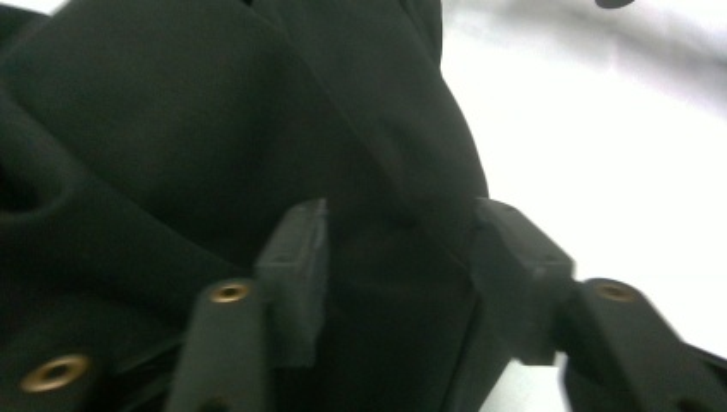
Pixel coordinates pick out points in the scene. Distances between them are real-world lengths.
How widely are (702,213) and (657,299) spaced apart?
0.064 metres

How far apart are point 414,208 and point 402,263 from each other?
2.6 centimetres

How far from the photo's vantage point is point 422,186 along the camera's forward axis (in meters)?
0.151

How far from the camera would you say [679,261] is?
16.5 cm

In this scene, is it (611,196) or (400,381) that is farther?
(611,196)

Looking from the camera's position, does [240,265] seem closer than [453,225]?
Yes

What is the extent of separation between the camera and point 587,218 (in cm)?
16.6

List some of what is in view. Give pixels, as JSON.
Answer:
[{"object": "dark fabric", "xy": [172, 129]}]

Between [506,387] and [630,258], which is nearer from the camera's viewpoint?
[506,387]

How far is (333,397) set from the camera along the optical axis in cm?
9.3

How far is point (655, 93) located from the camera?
0.739 ft

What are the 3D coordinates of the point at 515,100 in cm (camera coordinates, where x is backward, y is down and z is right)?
(-19.6, -5.6, 8.0)

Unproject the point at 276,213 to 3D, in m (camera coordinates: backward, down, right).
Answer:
(-0.123, 0.002, -0.029)

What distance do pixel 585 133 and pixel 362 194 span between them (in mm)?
133

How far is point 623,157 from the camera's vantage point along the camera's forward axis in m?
0.191

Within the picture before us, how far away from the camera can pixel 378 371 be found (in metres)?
0.097

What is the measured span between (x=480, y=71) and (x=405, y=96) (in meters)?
0.056

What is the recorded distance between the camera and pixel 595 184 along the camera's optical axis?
0.177 m
